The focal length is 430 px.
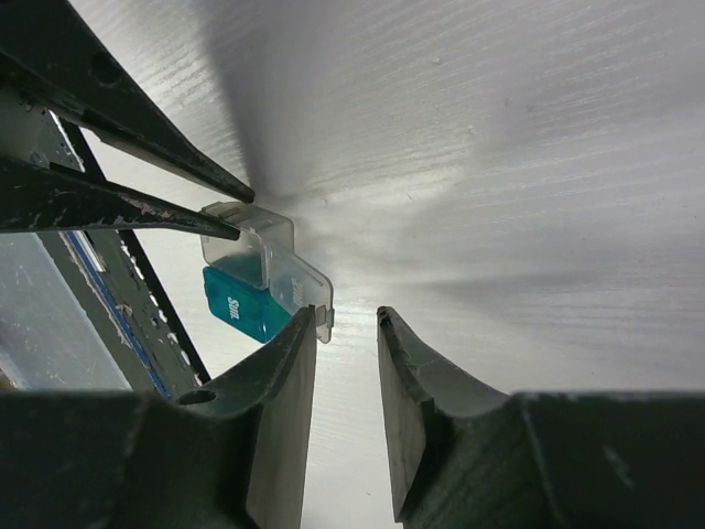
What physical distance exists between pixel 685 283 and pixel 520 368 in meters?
0.060

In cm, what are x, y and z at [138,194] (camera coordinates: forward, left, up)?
(13.3, 6.7, 2.2)

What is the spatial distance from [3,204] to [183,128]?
0.338ft

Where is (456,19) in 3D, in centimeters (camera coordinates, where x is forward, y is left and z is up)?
(11.4, -2.8, 6.6)

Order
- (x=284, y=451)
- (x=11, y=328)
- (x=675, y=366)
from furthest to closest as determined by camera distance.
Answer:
(x=11, y=328), (x=675, y=366), (x=284, y=451)

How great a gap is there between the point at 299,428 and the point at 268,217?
0.325 ft

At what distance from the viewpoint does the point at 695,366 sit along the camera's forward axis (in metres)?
0.123

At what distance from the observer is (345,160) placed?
0.153 meters

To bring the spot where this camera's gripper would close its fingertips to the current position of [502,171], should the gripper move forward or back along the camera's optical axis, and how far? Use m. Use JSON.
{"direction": "back", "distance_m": 0.023}

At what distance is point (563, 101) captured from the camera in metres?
0.110

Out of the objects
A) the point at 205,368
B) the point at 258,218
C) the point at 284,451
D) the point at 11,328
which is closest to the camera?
the point at 284,451

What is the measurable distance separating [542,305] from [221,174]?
0.399ft

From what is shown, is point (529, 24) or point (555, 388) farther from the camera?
point (555, 388)

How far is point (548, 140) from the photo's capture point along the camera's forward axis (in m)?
0.116

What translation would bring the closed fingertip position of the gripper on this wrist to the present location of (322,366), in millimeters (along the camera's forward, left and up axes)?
(69, 14, -34)

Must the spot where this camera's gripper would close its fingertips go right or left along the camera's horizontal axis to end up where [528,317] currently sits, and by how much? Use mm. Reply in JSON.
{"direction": "right", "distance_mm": 61}

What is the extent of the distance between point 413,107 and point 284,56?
50mm

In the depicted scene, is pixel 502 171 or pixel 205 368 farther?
pixel 205 368

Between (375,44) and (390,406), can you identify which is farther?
(375,44)

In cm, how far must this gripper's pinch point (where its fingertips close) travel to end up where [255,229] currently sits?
5.1

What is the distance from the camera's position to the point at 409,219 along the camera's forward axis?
151 mm

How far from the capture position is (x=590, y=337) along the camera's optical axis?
135 mm

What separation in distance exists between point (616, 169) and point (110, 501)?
0.409ft

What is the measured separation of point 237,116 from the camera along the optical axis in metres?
0.170

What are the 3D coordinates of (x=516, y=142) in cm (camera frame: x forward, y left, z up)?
(12.0, -4.6, 3.5)

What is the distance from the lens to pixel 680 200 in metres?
0.106

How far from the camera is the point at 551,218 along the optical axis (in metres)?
0.125
